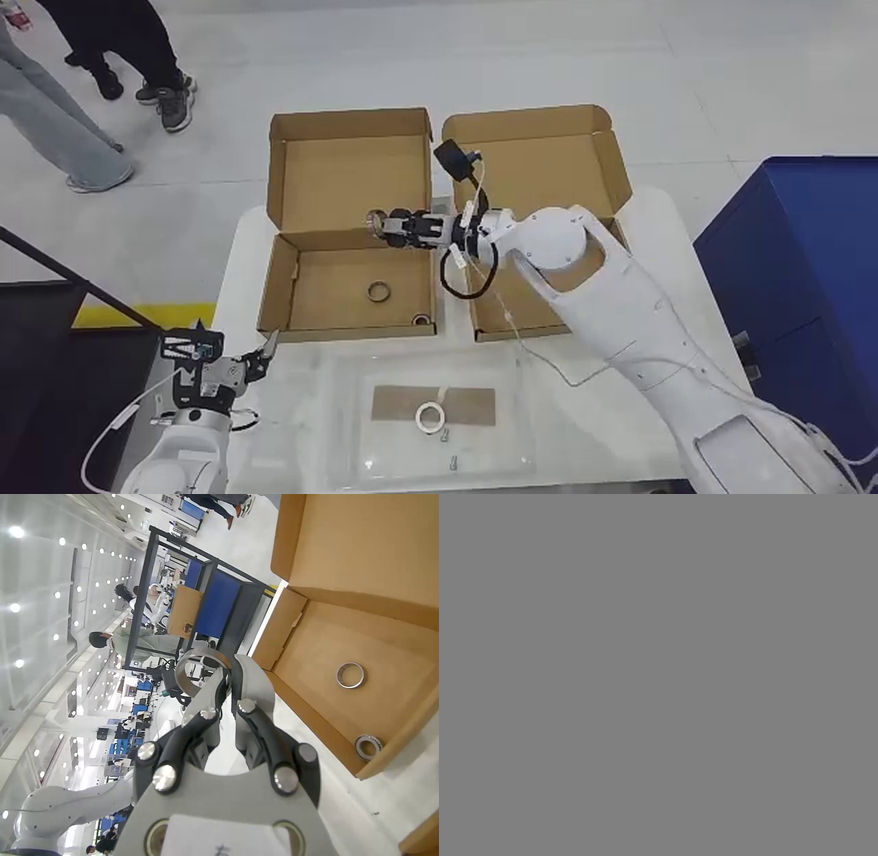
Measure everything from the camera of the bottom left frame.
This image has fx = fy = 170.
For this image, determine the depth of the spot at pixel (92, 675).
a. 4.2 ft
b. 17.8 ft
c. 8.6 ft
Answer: b. 17.8 ft
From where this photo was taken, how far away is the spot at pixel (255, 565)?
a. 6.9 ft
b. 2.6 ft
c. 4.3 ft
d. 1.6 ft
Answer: a. 6.9 ft
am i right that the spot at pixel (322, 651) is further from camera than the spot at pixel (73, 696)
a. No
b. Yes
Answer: a. No
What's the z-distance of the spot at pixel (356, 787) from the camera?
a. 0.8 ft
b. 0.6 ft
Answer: a. 0.8 ft
